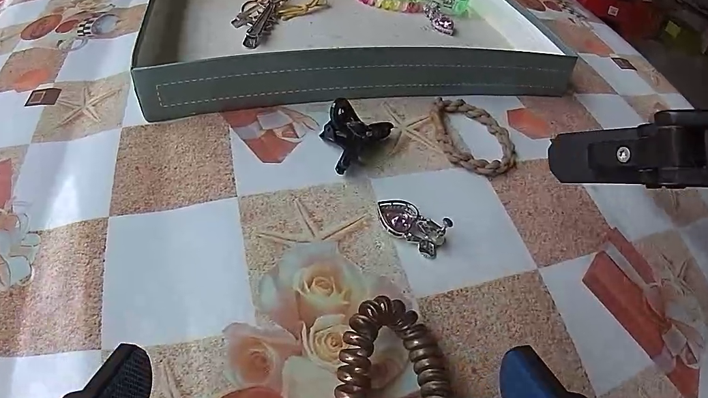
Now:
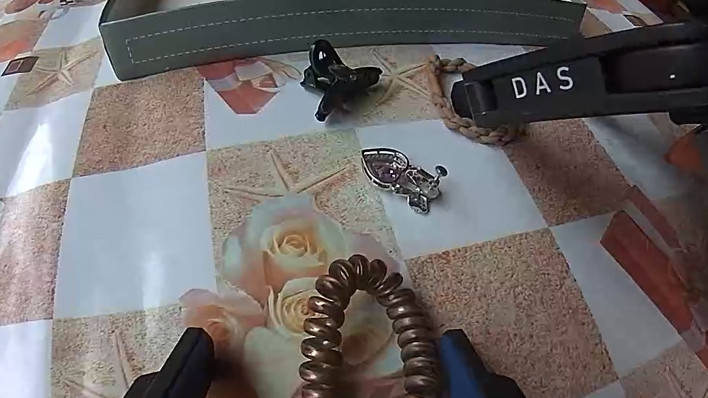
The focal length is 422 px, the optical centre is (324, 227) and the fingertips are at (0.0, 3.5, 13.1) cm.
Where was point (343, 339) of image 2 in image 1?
[371, 366]
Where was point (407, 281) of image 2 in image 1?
[420, 317]
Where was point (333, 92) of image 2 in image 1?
[350, 146]
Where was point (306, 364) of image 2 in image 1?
[340, 388]
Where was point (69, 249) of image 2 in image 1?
[112, 285]
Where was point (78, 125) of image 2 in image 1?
[110, 164]
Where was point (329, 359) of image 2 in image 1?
[360, 383]
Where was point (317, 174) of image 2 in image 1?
[339, 222]
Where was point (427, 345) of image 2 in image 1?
[439, 371]
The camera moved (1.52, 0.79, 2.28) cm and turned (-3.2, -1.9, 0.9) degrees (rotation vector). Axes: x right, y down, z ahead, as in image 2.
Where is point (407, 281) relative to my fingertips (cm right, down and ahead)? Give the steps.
Same point in image 1: (420, 317)
Lens distortion: too large to triangulate
Estimated depth ≈ 13.9 cm
Right of the camera = (x − centre x) × depth ÷ focal length = (407 − 324) × 13.9 ÷ 422 = 2.7 cm
Down from the camera = (y − centre y) × depth ÷ focal length = (281 − 227) × 13.9 ÷ 422 = 1.8 cm
Offset = (right, down, depth) − fingertips = (2.7, 1.8, 13.9) − (0.0, 3.5, 13.1) = (2.7, -1.7, 0.8) cm
Between the fingers? maybe
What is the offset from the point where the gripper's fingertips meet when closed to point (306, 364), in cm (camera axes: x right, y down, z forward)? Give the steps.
Same point in image 1: (340, 388)
Lens distortion: small
With the camera's turn undone = (340, 388) rotated by (3.2, 1.9, -0.9) degrees = (356, 361)
Disparity in x = 356 − 306 = 50 px
Pixels from centre = 356 − 324 = 32 px
Depth = (focal length × move right − pixels from centre × move ahead) ÷ disparity = (422 × 1.52 − 32 × 2.28) ÷ 50 = (641.44 − 72.96) ÷ 50 = 568.48 ÷ 50 = 11.4 cm
Right of the camera ≈ -0.5 cm
Down from the camera ≈ 3.9 cm
Offset = (right, down, depth) − fingertips = (-0.5, 3.9, 11.4) − (0.0, 3.5, 13.1) = (-0.5, 0.4, -1.7) cm
Between the fingers? yes
